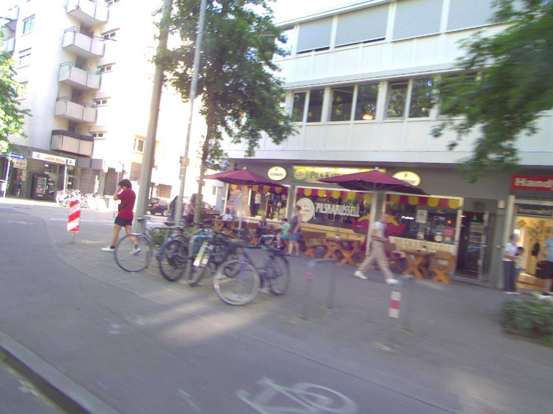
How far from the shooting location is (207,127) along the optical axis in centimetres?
1027

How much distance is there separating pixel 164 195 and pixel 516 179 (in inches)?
1168

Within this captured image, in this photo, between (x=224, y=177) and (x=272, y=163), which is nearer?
(x=224, y=177)

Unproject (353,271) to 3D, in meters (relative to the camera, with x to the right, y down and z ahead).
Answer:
(2.26, 1.82, 9.98)

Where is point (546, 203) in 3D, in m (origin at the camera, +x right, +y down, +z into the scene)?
(7.75, -0.11, 9.79)

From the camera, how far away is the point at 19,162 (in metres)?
26.7

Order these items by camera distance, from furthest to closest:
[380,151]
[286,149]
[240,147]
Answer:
[240,147]
[286,149]
[380,151]

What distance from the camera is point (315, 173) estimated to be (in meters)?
14.1

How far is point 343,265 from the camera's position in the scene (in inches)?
429

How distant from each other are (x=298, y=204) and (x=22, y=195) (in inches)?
977

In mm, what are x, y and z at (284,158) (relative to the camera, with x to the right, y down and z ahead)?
(335, -1865, 13739)

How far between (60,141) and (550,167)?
30338mm

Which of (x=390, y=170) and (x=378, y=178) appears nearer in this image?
(x=378, y=178)

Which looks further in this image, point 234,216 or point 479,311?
point 234,216

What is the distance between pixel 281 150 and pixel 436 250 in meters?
6.76

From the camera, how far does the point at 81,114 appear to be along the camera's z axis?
28.0m

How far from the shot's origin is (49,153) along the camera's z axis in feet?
86.2

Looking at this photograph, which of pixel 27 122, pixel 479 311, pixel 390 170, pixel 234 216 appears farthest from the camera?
pixel 27 122

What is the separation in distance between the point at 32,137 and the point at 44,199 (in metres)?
4.77

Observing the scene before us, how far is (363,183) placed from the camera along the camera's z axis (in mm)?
12139

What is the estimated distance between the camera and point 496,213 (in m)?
10.5

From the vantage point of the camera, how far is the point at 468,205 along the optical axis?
36.0ft

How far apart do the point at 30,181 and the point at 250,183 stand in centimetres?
2201
